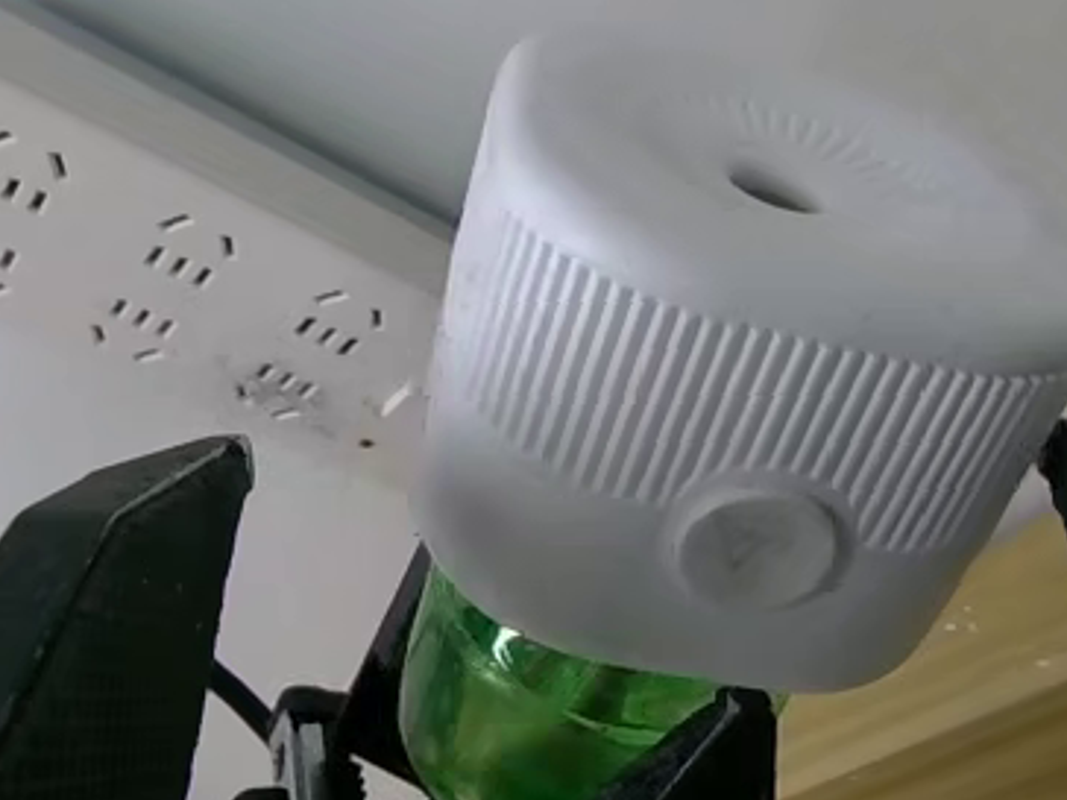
Do you know how wide the mosquito repellent heater is?
Answer: about 0.050m
What is the depth value of the mosquito repellent heater?
Answer: about 0.081m
